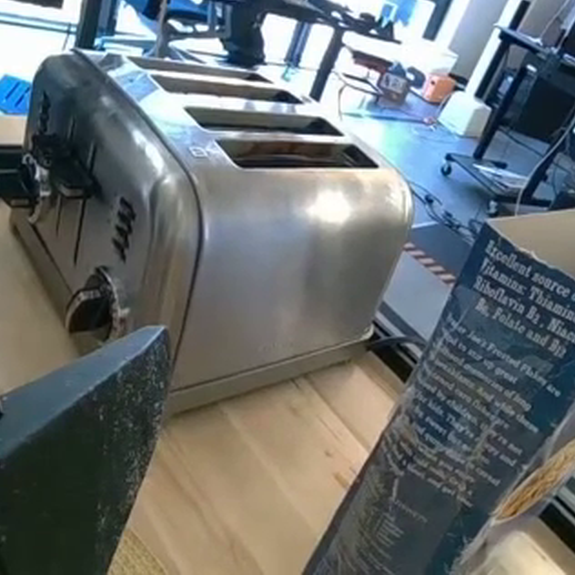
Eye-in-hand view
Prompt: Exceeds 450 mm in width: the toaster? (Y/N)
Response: N

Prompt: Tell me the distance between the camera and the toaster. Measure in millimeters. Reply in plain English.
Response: The toaster has a depth from the camera of 363 mm.

